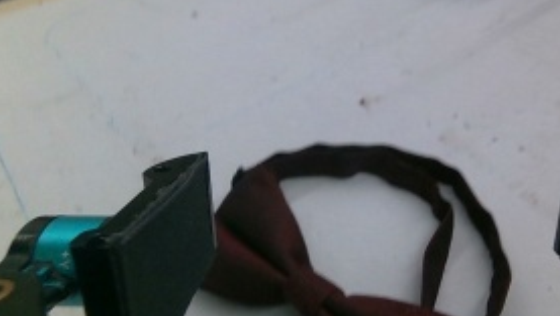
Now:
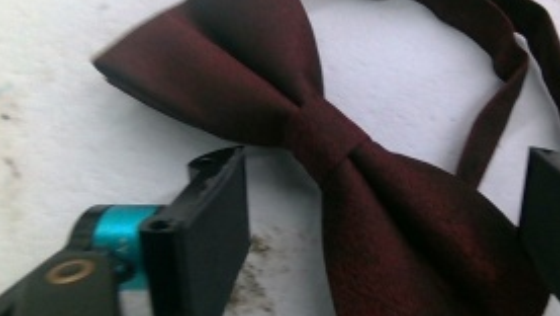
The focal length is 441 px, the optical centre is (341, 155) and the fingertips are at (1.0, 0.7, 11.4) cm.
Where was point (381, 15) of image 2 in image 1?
[348, 189]
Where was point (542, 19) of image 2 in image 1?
[457, 177]
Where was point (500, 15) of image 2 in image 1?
[429, 178]
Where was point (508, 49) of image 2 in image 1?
[438, 201]
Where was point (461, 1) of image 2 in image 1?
[402, 171]
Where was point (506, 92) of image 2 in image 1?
[442, 230]
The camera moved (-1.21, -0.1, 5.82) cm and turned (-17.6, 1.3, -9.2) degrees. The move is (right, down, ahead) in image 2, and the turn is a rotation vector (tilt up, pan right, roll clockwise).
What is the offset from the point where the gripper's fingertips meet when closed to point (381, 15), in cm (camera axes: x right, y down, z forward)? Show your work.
Same point in image 1: (348, 189)
Lens distortion: small
Without the rotation = (348, 189) rotated by (17.6, -1.3, 9.2) degrees = (343, 52)
Parallax in x = 343 - 381 = -38 px
Pixels from centre = 343 - 341 = 2 px
Depth = (focal length * move right - pixels from centre * move ahead) / parallax = (441 * (-1.21) - 2 * 5.82) / (-38) = (-533.61 - 11.64) / (-38) = -545.25 / (-38) = 14.3 cm
Right of the camera = (x - centre x) * depth / focal length = (381 - 341) * 14.3 / 441 = 1.3 cm
Down from the camera = (y - centre y) * depth / focal length = (15 - 155) * 14.3 / 441 = -4.5 cm
Offset = (right, down, depth) - fingertips = (1.3, -4.5, 14.3) - (1.0, 0.7, 11.4) = (0.3, -5.2, 2.9) cm
Between the fingers? no
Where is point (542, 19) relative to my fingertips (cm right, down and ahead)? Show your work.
Same point in image 1: (457, 177)
Lens distortion: small
Without the rotation = (457, 177) rotated by (17.6, -1.3, 9.2) degrees = (455, 58)
Parallax in x = 455 - 542 = -87 px
Pixels from centre = 455 - 341 = 114 px
Depth = (focal length * move right - pixels from centre * move ahead) / parallax = (441 * (-1.21) - 114 * 5.82) / (-87) = (-533.61 - 663.48) / (-87) = -1197.09 / (-87) = 13.8 cm
Right of the camera = (x - centre x) * depth / focal length = (542 - 341) * 13.8 / 441 = 6.3 cm
Down from the camera = (y - centre y) * depth / focal length = (19 - 155) * 13.8 / 441 = -4.3 cm
Offset = (right, down, depth) - fingertips = (6.3, -4.3, 13.8) - (1.0, 0.7, 11.4) = (5.3, -5.0, 2.4) cm
Between the fingers? no
